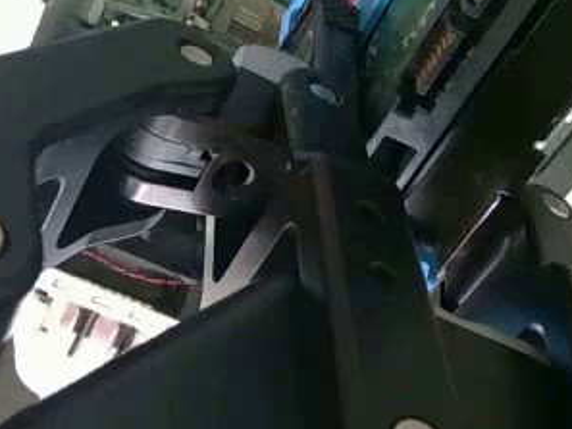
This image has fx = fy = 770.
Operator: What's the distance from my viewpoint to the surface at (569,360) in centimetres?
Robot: 8.8 cm
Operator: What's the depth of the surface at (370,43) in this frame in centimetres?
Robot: 14.8 cm
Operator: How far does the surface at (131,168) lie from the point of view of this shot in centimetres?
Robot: 10.7 cm
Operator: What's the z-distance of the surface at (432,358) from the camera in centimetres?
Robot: 7.5 cm
